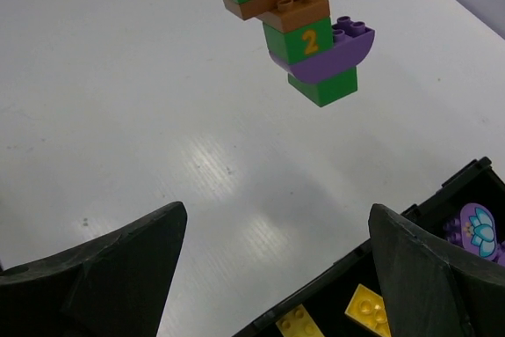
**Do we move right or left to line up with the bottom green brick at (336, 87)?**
right

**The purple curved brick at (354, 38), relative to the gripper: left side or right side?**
right

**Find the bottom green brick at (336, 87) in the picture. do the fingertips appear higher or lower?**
lower

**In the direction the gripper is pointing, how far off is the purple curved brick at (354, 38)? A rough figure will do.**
12cm

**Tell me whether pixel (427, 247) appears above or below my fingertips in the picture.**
below

